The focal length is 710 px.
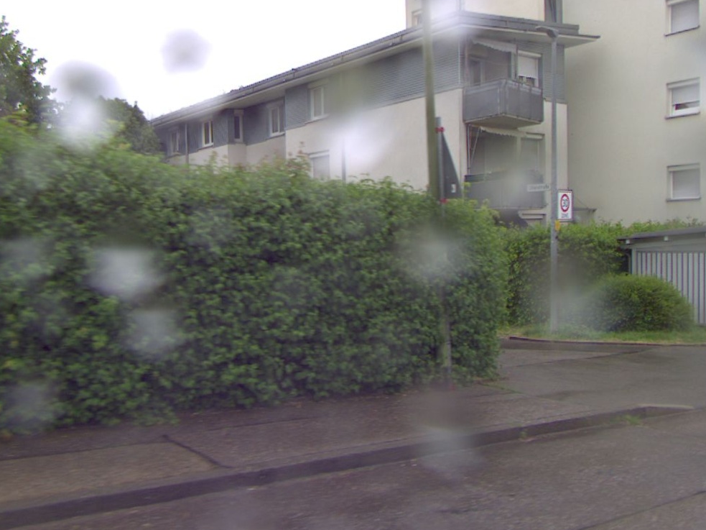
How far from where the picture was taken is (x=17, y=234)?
5.22 m

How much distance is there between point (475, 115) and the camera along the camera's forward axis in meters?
23.6

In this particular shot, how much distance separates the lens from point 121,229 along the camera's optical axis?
222 inches

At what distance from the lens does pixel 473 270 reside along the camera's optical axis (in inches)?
343

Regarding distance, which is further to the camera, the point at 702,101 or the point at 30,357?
the point at 702,101

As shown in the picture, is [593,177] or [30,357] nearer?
[30,357]

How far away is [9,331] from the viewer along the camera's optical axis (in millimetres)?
5169

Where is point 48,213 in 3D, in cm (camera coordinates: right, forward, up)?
(-245, 538, 39)

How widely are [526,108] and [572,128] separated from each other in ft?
18.7

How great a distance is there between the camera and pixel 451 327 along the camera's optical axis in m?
8.48

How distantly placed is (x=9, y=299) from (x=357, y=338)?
11.8 feet

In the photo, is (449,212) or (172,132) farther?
(172,132)

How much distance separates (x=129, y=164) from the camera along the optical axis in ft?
19.3

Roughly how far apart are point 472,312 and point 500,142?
58.3ft

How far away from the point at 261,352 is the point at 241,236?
107 centimetres

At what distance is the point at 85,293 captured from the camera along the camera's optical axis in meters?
5.61

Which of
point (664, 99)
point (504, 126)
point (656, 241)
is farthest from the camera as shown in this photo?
point (664, 99)

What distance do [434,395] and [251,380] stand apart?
2.42m

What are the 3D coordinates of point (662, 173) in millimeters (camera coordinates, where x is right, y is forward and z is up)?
(10464, 26664, 3038)

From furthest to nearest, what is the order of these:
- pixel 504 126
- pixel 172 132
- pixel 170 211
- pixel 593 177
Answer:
pixel 172 132
pixel 593 177
pixel 504 126
pixel 170 211

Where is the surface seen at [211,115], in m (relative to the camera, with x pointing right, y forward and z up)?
(-6.93, 33.99, 7.03)

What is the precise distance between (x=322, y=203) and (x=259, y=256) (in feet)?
2.96

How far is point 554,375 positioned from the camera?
9.86 meters
